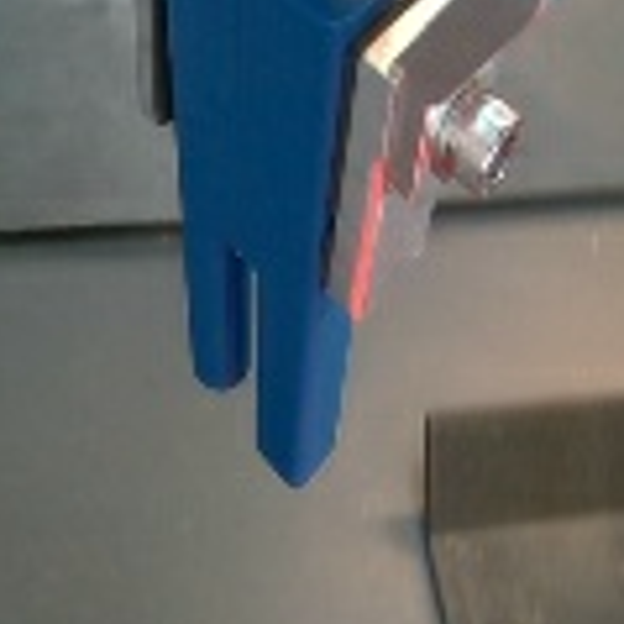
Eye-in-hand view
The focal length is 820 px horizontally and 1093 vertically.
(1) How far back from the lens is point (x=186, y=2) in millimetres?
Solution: 127 mm
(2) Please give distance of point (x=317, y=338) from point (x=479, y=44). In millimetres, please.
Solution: 54 mm
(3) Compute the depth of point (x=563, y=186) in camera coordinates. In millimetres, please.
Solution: 475 mm
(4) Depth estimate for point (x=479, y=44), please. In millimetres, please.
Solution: 107 mm
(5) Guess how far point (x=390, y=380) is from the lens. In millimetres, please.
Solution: 408 mm
